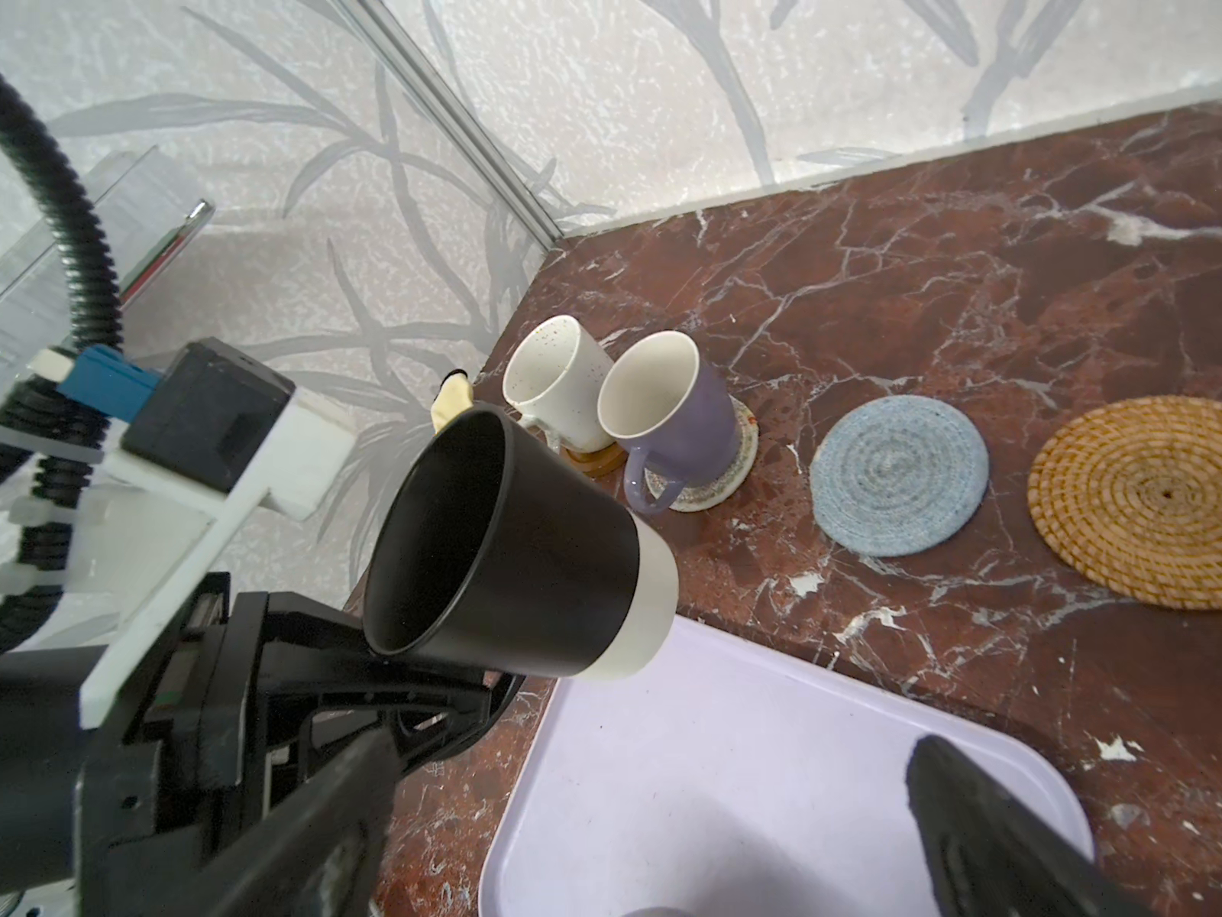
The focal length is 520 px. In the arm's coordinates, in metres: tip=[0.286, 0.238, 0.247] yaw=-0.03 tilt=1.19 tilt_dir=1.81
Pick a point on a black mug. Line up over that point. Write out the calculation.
Black mug: at (522, 578)
Where the gripper would land: (904, 829)
Gap right in the picture ≈ -0.056 m
Gap up in the picture ≈ 0.055 m
Picture right, in the arm's axes = (cos(yaw), sin(yaw)) = (cos(-0.03), sin(-0.03)) = (1.000, -0.030)
Picture up, in the arm's axes = (-sin(yaw), cos(yaw)) = (0.030, 1.000)
Move = gap right × picture right + gap up × picture up = -0.056 × (1.000, -0.030) + 0.055 × (0.030, 1.000) = (-0.054, 0.057) m
Target = tip + move = (0.286, 0.238) + (-0.054, 0.057) = (0.232, 0.295) m
Distance to move = √((-0.054)² + 0.057²) = 0.079 m
Already lined up (within 0.02 m)? 0.079 ≥ 0.02, so no
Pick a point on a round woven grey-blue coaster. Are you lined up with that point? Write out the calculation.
Round woven grey-blue coaster: at (900, 466)
Where the gripper would land: (904, 829)
Gap right in the picture ≈ 0.053 m
Gap up in the picture ≈ 0.181 m
Picture right, in the arm's axes = (cos(yaw), sin(yaw)) = (cos(-0.03), sin(-0.03)) = (1.000, -0.030)
Picture up, in the arm's axes = (-sin(yaw), cos(yaw)) = (0.030, 1.000)
Move = gap right × picture right + gap up × picture up = 0.053 × (1.000, -0.030) + 0.181 × (0.030, 1.000) = (0.058, 0.179) m
Target = tip + move = (0.286, 0.238) + (0.058, 0.179) = (0.344, 0.417) m
Distance to move = √(0.058² + 0.179²) = 0.188 m
Lined up (within 0.02 m)? 0.188 ≥ 0.02, so no
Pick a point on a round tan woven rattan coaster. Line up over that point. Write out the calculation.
Round tan woven rattan coaster: at (1179, 494)
Where the gripper would land: (904, 829)
Gap right in the picture ≈ 0.164 m
Gap up in the picture ≈ 0.121 m
Picture right, in the arm's axes = (cos(yaw), sin(yaw)) = (cos(-0.03), sin(-0.03)) = (1.000, -0.030)
Picture up, in the arm's axes = (-sin(yaw), cos(yaw)) = (0.030, 1.000)
Move = gap right × picture right + gap up × picture up = 0.164 × (1.000, -0.030) + 0.121 × (0.030, 1.000) = (0.168, 0.116) m
Target = tip + move = (0.286, 0.238) + (0.168, 0.116) = (0.454, 0.354) m
Distance to move = √(0.168² + 0.116²) = 0.204 m
Already lined up (within 0.02 m)? 0.204 ≥ 0.02, so no
